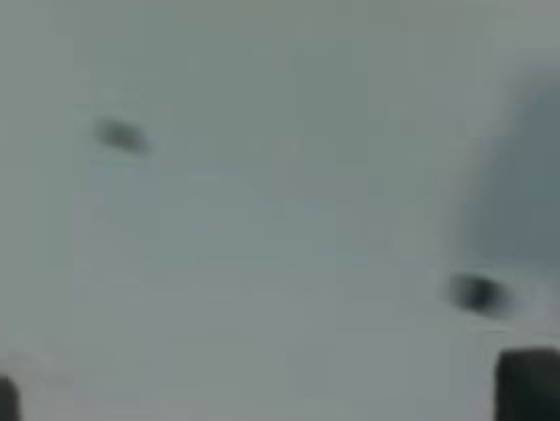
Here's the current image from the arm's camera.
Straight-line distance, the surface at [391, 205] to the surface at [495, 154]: 2 cm.
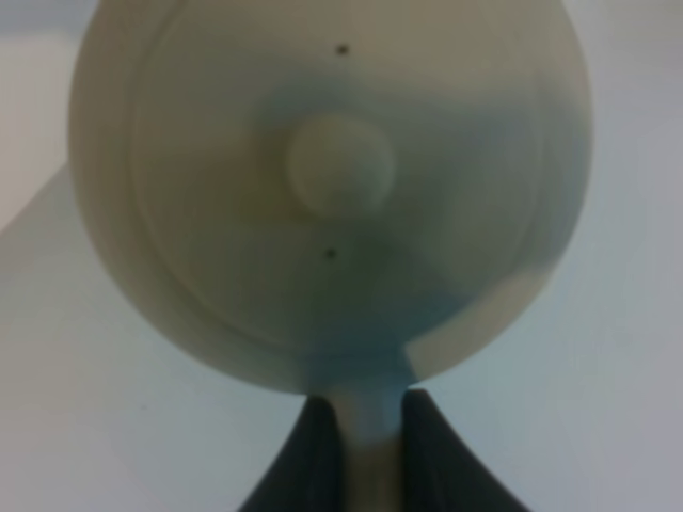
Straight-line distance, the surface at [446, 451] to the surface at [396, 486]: 2 cm.
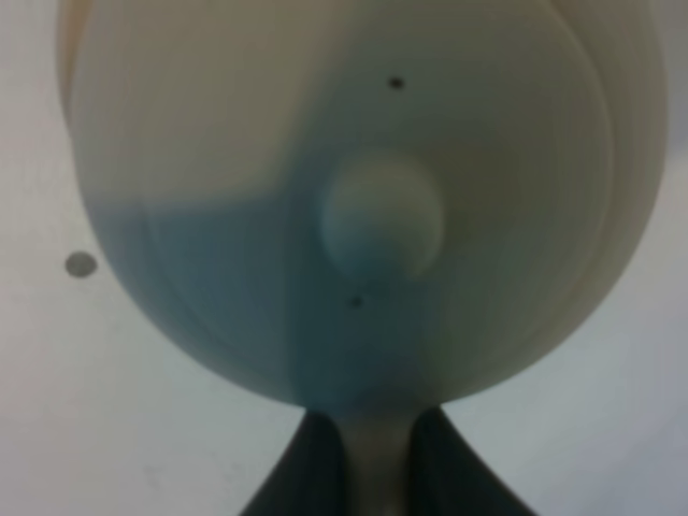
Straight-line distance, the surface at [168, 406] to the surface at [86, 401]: 2 cm.
